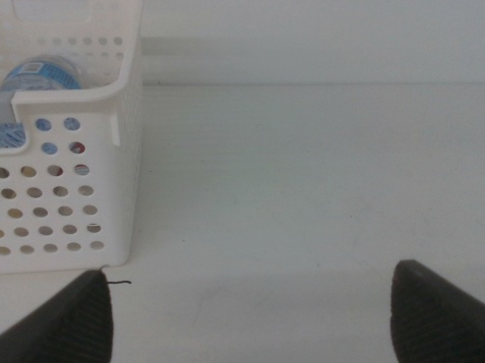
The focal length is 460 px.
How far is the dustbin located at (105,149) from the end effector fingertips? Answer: Roughly 17.9 cm.
